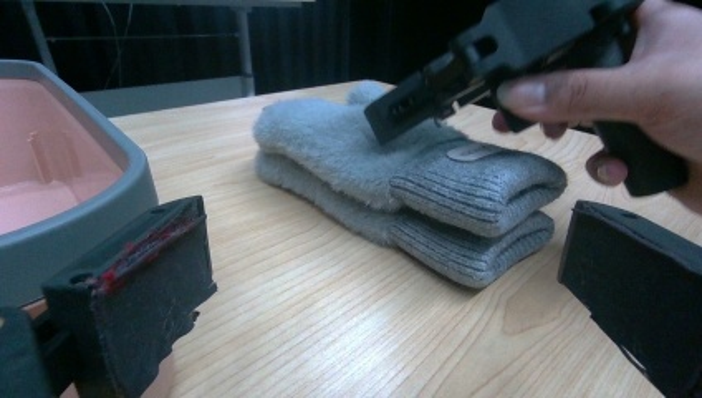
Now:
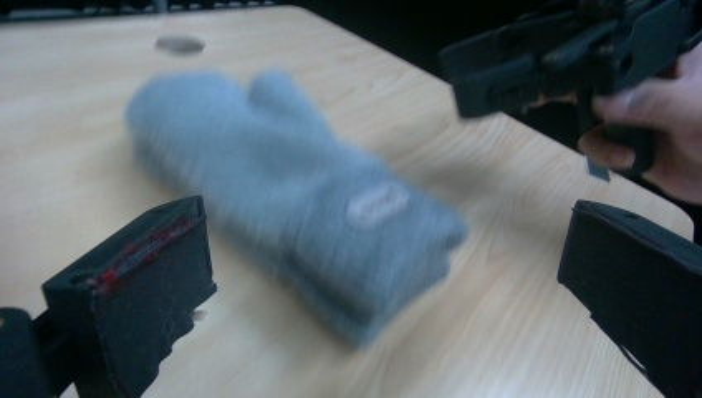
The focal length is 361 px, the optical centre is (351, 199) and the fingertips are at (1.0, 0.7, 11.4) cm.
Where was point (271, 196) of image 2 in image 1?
[379, 161]
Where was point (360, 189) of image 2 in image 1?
[456, 146]
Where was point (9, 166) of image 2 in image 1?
[166, 184]
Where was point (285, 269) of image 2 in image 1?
[397, 225]
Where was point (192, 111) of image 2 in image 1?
[307, 113]
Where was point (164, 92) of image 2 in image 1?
[283, 107]
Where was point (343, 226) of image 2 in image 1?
[447, 160]
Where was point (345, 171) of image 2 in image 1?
[440, 139]
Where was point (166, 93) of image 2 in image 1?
[285, 107]
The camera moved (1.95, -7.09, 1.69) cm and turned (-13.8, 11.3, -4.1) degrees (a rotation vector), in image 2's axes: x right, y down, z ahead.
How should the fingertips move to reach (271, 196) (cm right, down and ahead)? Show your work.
Match in image 1: (379, 161)
Lens distortion: small
With the camera's turn undone = (379, 161) rotated by (13.8, -11.3, 4.1) degrees = (313, 68)
Disparity in y = 68 - 196 = -128 px
Pixels from centre = 68 - 199 = -131 px
Depth = (focal length · move down - pixels from centre · move ahead) / disparity = (361 · (-7.09) - (-131) · 1.69) / (-128) = (-2559.49 - (-221.39)) / (-128) = -2338.1 / (-128) = 18.3 cm
Right of the camera = (x - centre x) · depth / focal length = (271 - 351) · 18.3 / 361 = -4.1 cm
Down from the camera = (y - centre y) · depth / focal length = (196 - 199) · 18.3 / 361 = -0.2 cm
From the fingertips = (right, down, depth) - fingertips = (-4.1, -0.2, 18.3) - (1.0, 0.7, 11.4) = (-5.1, -0.9, 6.9) cm
Between the fingers? no
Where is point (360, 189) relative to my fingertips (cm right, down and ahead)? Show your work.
Match in image 1: (456, 146)
Lens distortion: small
With the camera's turn undone = (456, 146) rotated by (13.8, -11.3, 4.1) degrees = (393, 61)
Disparity in y = 61 - 189 = -128 px
Pixels from centre = 61 - 199 = -138 px
Depth = (focal length · move down - pixels from centre · move ahead) / disparity = (361 · (-7.09) - (-138) · 1.69) / (-128) = (-2559.49 - (-233.22)) / (-128) = -2326.27 / (-128) = 18.2 cm
Right of the camera = (x - centre x) · depth / focal length = (360 - 351) · 18.2 / 361 = 0.5 cm
Down from the camera = (y - centre y) · depth / focal length = (189 - 199) · 18.2 / 361 = -0.5 cm
From the fingertips = (right, down, depth) - fingertips = (0.5, -0.5, 18.2) - (1.0, 0.7, 11.4) = (-0.5, -1.2, 6.8) cm
Between the fingers? no
